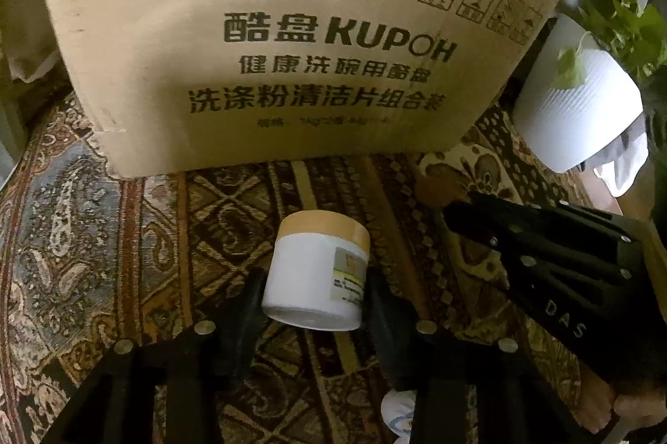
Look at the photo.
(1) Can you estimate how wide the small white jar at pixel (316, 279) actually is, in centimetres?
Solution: 3.6 centimetres
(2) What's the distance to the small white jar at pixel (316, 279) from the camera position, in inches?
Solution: 3.7 inches
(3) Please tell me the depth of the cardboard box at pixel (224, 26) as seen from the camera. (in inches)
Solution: 3.1 inches
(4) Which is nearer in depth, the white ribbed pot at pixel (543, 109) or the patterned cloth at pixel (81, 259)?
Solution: The patterned cloth
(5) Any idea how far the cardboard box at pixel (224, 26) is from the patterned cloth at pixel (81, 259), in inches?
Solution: 5.1 inches
